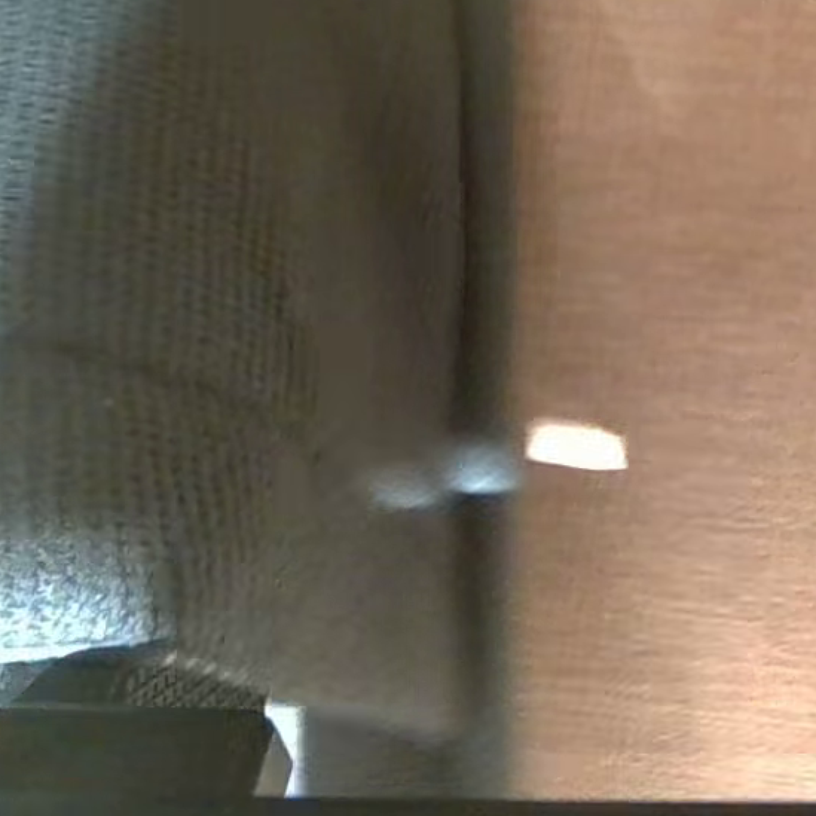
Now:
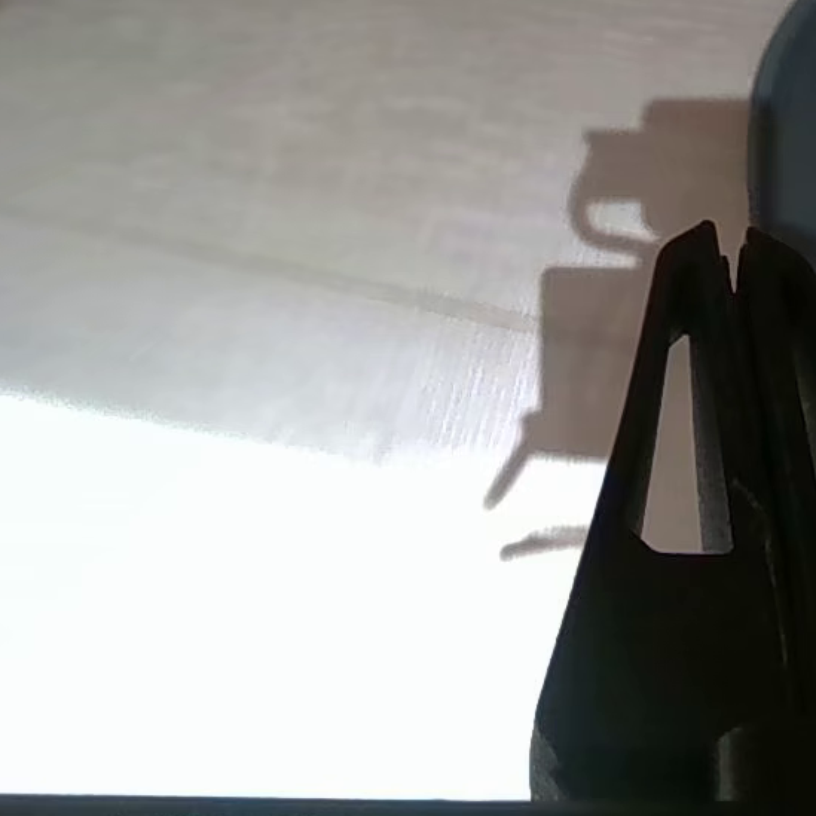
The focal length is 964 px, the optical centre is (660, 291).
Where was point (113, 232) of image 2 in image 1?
out of view
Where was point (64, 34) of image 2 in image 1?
out of view
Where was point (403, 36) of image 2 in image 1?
out of view
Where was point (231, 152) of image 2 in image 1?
out of view
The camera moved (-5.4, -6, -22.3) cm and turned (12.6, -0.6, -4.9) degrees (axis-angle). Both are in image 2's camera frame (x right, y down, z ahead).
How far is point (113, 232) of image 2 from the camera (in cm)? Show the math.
Match in image 1: out of view, so can't triangulate
Depth ≈ 38.5 cm
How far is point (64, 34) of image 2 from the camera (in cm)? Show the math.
Match in image 1: out of view, so can't triangulate
Depth ≈ 39.0 cm
